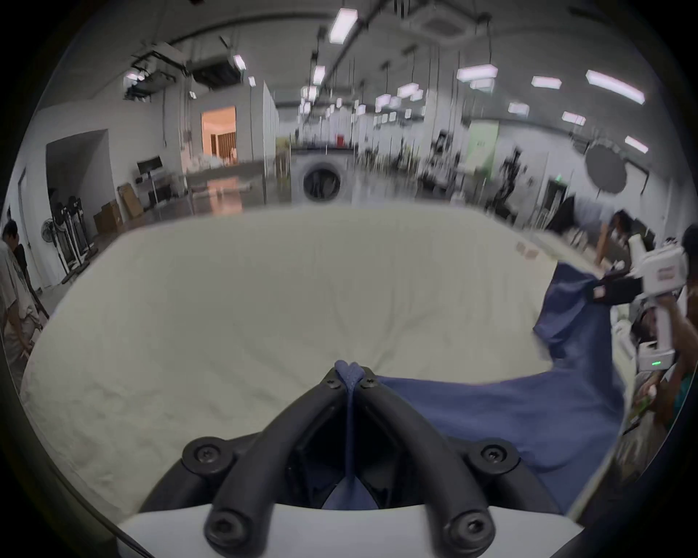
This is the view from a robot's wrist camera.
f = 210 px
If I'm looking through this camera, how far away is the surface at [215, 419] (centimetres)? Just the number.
16.8
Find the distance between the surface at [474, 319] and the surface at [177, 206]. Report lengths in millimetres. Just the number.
5253
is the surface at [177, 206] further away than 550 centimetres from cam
no
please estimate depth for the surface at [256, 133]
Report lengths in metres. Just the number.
4.695
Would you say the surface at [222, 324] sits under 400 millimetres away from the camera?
yes
